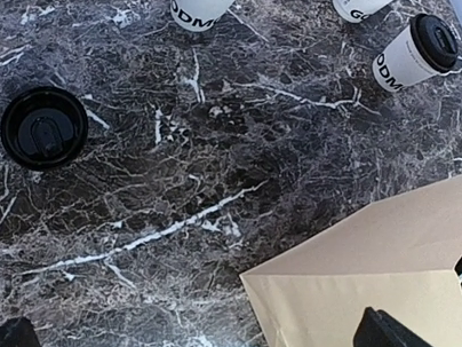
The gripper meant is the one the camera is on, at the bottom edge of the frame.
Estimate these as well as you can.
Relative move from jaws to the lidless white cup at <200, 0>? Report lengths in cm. 0.7 cm to the right, 5.4 cm up and 36.9 cm forward from the fingertips.
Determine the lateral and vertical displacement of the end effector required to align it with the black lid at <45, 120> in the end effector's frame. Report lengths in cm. To center the black lid at <45, 120> on the tool axis, the gripper moves 15.4 cm to the left and 5.8 cm down.
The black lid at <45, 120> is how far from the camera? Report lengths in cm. Depth: 38.9 cm.
